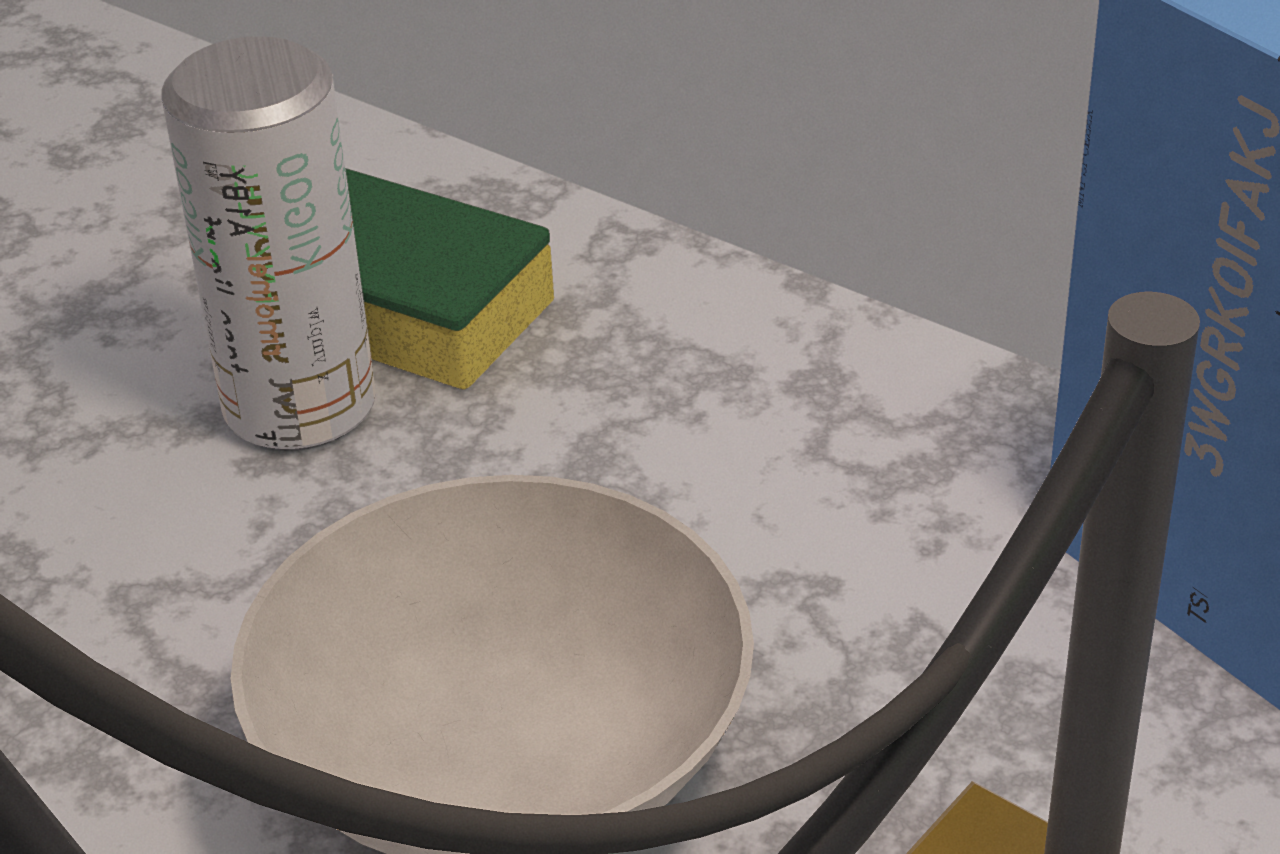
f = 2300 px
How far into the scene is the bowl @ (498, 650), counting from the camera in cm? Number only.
69.8
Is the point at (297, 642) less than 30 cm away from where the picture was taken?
no
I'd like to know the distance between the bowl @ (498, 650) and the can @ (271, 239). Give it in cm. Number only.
14.8
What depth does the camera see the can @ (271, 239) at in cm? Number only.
72.3
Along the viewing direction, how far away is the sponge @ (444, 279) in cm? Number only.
80.0
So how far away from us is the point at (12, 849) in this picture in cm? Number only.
24.1
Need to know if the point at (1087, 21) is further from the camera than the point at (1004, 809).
yes
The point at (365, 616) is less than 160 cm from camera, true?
yes
